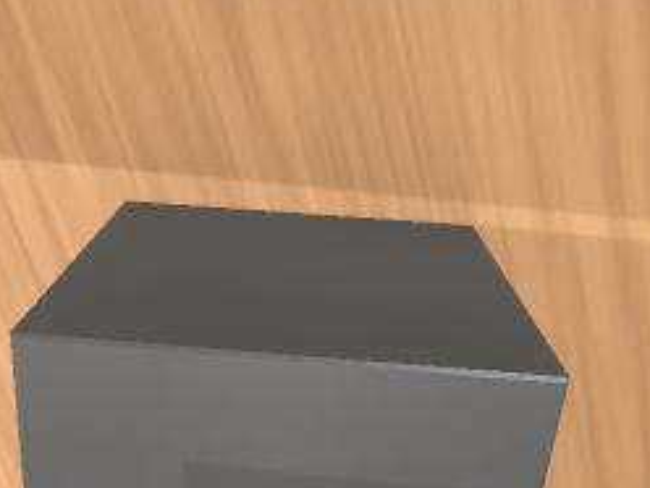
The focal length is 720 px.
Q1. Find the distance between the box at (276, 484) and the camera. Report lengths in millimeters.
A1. 138 mm

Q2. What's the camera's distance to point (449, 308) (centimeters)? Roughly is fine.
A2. 16 cm

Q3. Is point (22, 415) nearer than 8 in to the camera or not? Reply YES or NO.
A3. YES

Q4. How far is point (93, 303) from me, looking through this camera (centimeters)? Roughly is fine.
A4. 14 cm

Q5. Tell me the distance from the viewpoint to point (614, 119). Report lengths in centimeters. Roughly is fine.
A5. 20 cm

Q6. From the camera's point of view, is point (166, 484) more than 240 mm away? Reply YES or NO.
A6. NO

